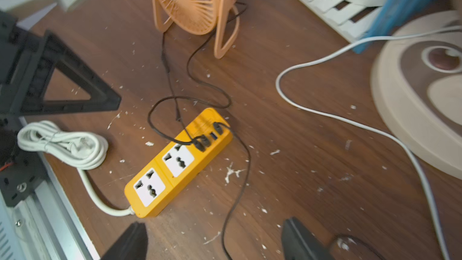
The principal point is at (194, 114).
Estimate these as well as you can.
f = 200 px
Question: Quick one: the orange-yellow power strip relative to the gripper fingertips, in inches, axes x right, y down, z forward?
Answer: (-2.1, 1.0, 6.6)

